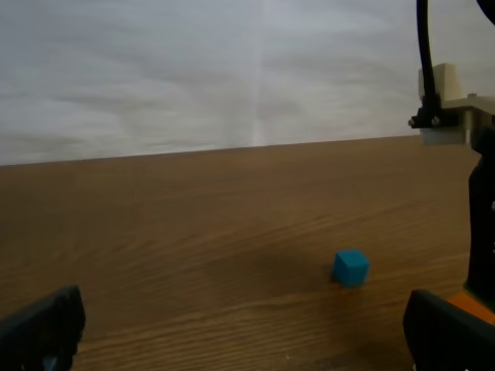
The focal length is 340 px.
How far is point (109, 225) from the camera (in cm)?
43.1
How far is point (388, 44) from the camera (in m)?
0.670
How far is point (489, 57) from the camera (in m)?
0.767
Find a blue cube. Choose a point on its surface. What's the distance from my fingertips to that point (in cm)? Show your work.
Where the fingertips would meet: at (240, 309), depth: about 9.6 cm
Blue cube: at (351, 267), depth: about 35.0 cm
Forward = object depth - fingertip depth = 35.0 - 9.6 = 25.4 cm
Right of the fingertips: about 11.6 cm
Down from the fingertips: about 5.0 cm
Distance = sqrt(forward^2 + right^2 + down^2) = sqrt(25.4^2 + 11.6^2 + 5.0^2) = 28.4 cm
